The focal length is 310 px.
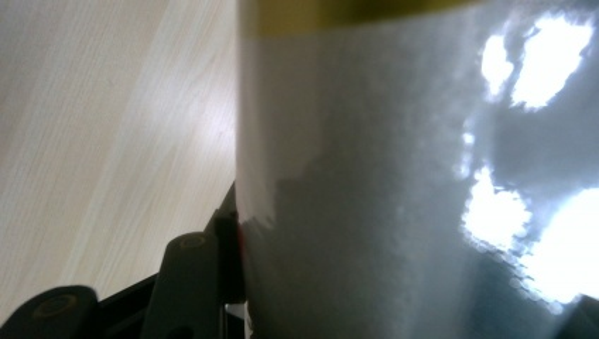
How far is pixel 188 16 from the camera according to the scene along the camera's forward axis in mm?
222

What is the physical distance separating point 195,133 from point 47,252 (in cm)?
14.0

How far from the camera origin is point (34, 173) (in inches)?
6.09

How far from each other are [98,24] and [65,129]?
5.8 cm

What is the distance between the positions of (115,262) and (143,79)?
0.138 metres

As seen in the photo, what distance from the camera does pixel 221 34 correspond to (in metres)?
0.268

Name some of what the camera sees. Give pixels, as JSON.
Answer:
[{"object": "bag film", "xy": [416, 175]}]

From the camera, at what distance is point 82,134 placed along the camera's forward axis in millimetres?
173

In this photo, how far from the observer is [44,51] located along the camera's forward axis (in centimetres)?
14.1

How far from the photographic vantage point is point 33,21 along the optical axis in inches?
5.26

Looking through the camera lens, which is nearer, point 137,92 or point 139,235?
point 137,92

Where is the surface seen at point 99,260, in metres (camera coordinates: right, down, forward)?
(-0.142, 0.065, 0.217)

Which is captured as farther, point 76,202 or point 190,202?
point 190,202

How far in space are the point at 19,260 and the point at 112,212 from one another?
0.058 metres

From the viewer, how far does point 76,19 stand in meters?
0.150

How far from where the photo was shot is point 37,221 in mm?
164

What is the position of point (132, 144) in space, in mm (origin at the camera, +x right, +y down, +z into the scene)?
(-115, -17, 211)

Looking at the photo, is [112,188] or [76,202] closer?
[76,202]
